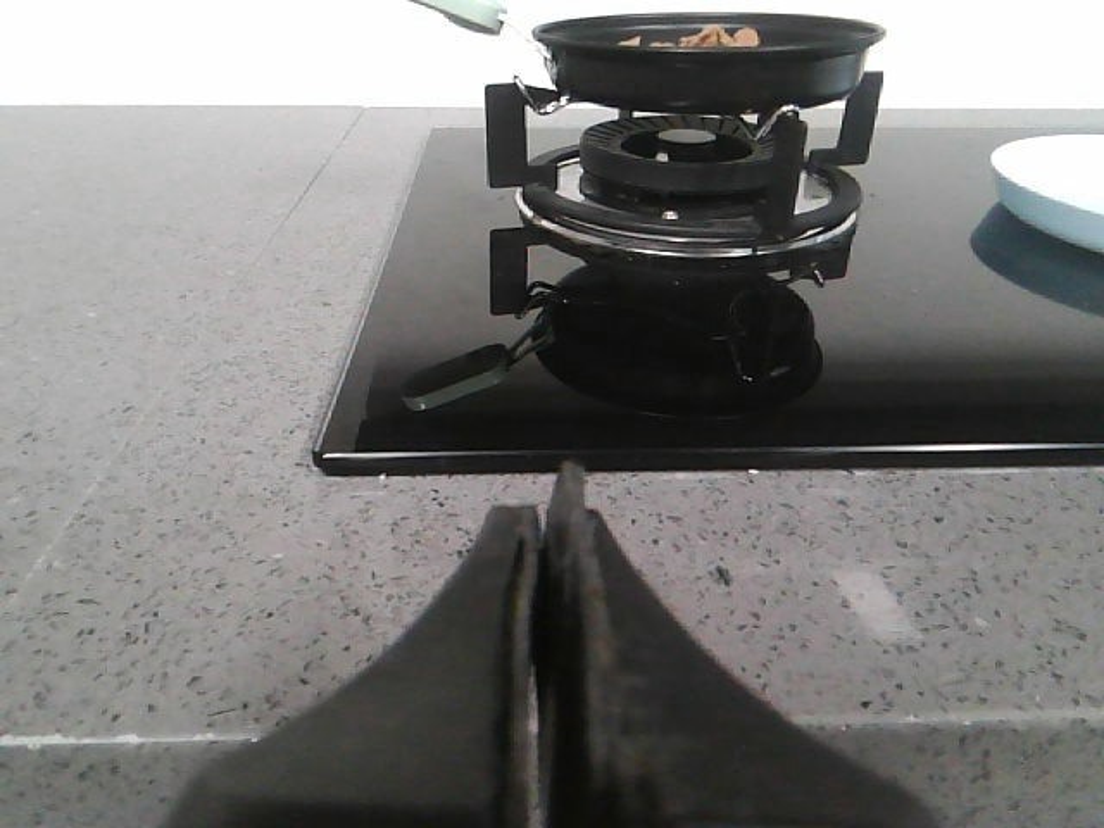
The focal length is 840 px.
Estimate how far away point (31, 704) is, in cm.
17.2
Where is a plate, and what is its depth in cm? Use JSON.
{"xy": [1047, 173], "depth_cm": 47.7}
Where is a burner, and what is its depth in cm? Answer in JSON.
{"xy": [633, 145], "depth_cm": 42.6}
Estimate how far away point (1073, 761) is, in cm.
16.6
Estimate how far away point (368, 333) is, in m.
0.316
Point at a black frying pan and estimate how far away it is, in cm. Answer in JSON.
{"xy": [806, 59], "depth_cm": 34.4}
